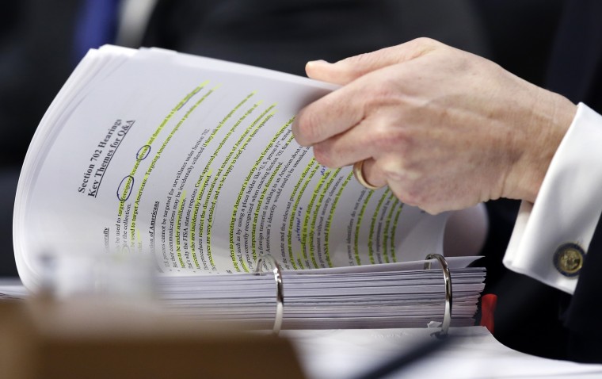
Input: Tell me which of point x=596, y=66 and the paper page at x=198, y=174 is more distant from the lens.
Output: point x=596, y=66
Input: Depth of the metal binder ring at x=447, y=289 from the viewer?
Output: 61.0 cm
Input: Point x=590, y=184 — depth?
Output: 64.1 cm
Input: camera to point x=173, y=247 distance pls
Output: 62.7 cm
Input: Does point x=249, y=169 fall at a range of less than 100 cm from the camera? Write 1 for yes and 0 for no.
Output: 1
